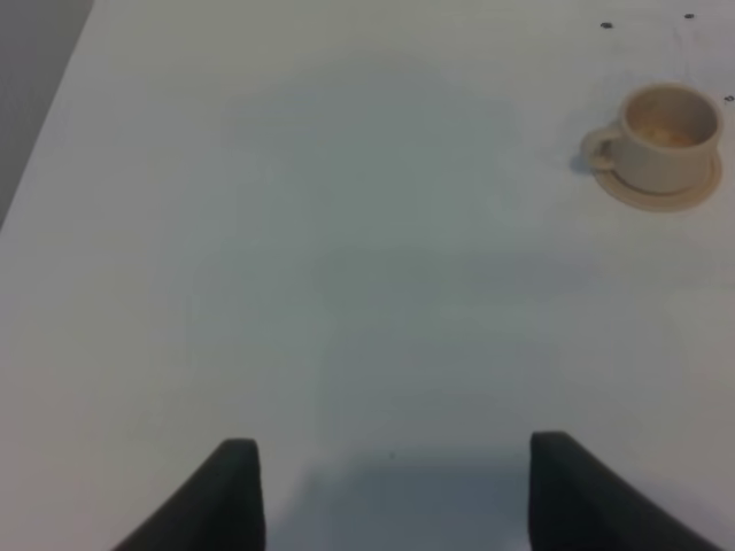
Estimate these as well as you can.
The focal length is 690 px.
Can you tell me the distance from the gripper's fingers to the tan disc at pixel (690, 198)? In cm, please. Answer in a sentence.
The distance separating the tan disc at pixel (690, 198) from the fingertips is 31.6 centimetres.

